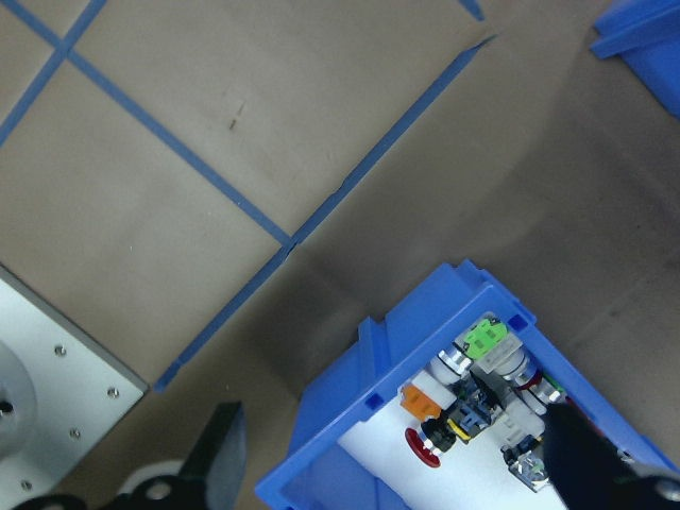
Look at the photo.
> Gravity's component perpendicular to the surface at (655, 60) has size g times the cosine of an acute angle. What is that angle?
about 89°
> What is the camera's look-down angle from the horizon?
about 78°
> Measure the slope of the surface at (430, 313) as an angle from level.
about 88°
